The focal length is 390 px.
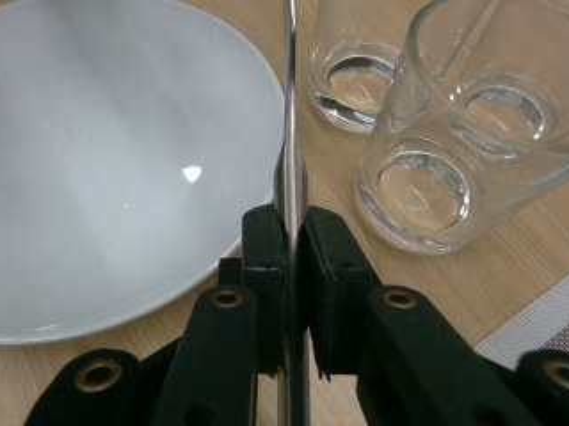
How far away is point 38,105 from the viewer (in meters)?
0.192

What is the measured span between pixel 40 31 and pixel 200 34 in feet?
0.300

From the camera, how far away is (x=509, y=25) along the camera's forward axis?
16.6cm

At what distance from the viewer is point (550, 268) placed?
0.611 feet

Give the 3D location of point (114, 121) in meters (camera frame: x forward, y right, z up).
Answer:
(0.194, -0.088, 0.048)

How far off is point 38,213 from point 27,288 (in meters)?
0.037

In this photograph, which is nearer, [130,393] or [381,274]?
[130,393]

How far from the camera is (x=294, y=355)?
86mm

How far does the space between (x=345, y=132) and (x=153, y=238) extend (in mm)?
118

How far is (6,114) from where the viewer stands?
0.186 meters

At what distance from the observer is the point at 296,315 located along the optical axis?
8.8 cm

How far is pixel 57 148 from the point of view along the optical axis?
0.182 metres

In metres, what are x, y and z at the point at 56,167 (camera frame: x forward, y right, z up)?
(0.177, -0.110, 0.022)

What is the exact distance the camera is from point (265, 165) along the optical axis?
0.172 metres

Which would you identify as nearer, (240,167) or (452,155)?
(452,155)

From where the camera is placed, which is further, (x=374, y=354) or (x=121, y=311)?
(x=121, y=311)

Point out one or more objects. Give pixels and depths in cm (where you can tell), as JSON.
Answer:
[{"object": "serrated table knife", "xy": [290, 107]}, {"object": "white plate", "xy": [56, 160], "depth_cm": 17.9}]

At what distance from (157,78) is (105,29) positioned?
48mm
